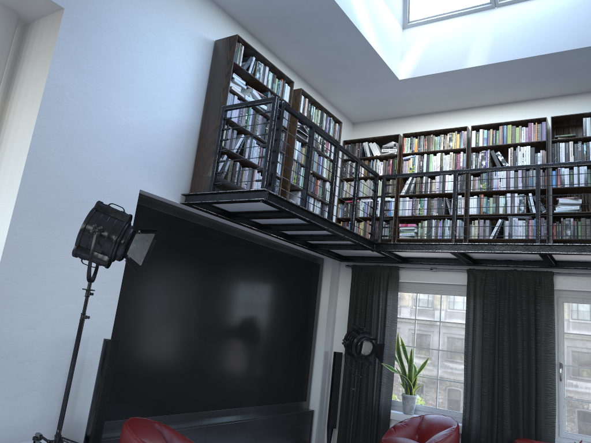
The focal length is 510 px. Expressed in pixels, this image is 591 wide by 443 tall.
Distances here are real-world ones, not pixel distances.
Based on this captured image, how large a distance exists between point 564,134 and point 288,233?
3332 mm

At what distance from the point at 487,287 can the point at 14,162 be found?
16.4 feet

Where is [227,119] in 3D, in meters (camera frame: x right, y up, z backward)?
(-0.62, 0.75, -4.65)

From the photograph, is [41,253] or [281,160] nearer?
[41,253]

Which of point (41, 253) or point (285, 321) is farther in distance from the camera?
point (285, 321)

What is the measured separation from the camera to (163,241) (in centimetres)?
462

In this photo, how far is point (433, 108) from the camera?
689 centimetres

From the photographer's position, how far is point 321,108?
6.39 m

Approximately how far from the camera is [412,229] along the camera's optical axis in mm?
6481

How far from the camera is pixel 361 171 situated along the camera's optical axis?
23.3ft

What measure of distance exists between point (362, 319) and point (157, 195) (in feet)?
11.4

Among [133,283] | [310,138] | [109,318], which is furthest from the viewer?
[310,138]

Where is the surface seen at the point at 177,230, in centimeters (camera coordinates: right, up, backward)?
(-110, -27, -477)

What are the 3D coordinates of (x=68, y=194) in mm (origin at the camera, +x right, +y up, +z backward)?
(-1653, 50, -3723)

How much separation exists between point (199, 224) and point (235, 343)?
137 cm

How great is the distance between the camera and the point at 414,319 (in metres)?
6.55

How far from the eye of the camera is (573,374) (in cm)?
550

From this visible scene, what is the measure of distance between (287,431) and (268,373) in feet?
2.58

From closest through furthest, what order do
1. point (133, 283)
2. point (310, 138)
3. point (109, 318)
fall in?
point (109, 318) < point (133, 283) < point (310, 138)

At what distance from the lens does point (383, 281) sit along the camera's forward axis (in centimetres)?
668

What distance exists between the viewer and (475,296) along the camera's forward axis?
6.00 meters

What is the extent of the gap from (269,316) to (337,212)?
1.90m
